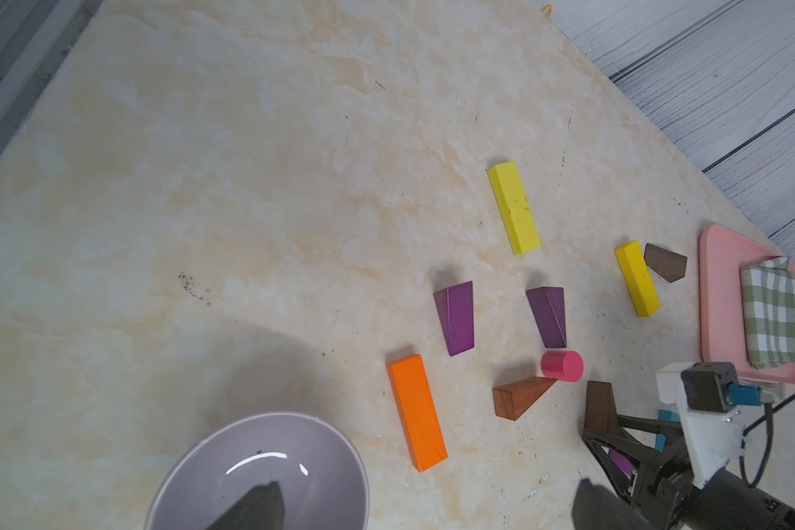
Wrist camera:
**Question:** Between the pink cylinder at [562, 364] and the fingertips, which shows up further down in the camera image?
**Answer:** The fingertips are further down in the camera image.

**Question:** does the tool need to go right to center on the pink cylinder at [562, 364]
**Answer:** yes

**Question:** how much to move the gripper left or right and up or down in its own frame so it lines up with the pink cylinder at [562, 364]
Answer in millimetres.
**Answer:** Move the gripper 144 mm right and 107 mm down.

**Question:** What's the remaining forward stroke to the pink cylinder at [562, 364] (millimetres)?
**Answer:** It's 209 mm.

